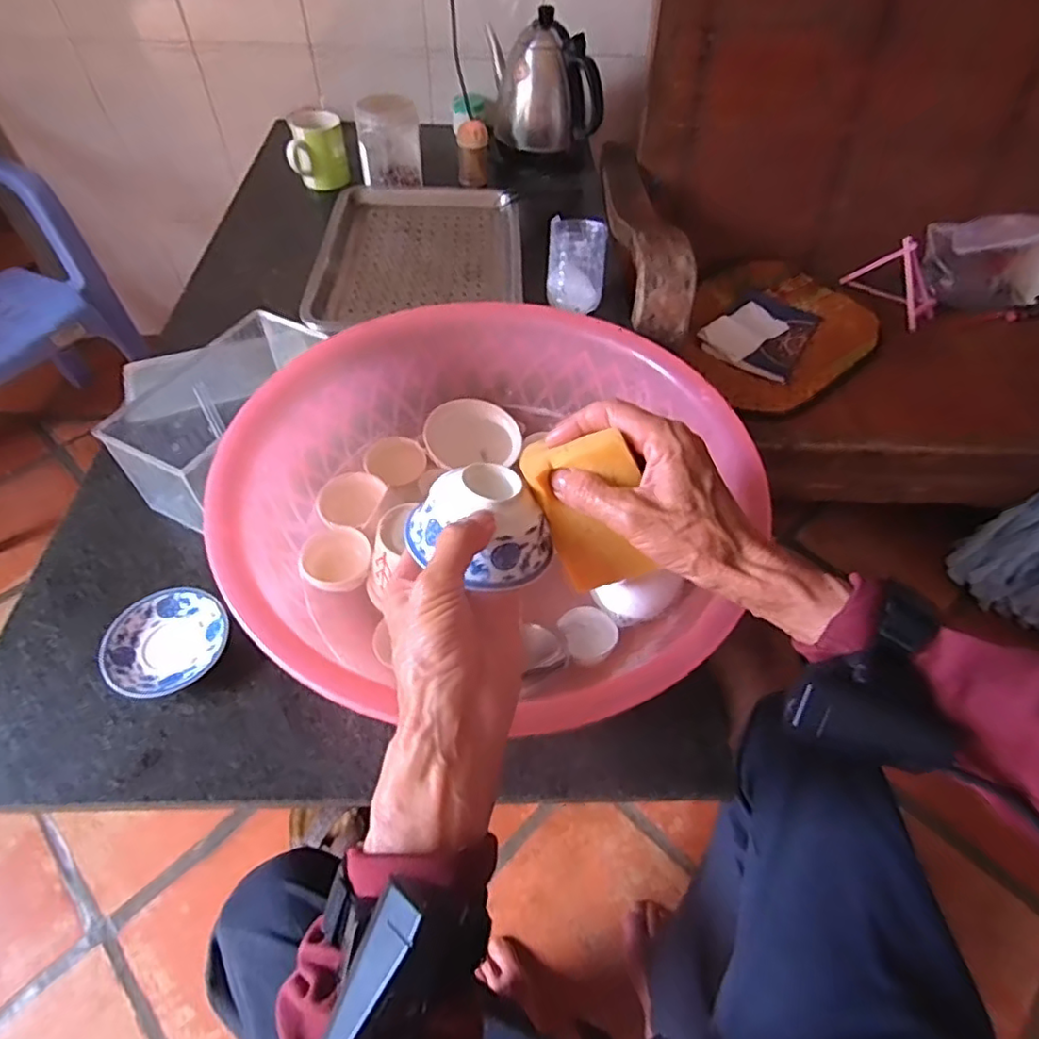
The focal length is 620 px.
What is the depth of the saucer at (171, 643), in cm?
49.3
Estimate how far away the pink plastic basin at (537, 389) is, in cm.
49.6
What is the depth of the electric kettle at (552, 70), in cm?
101.9
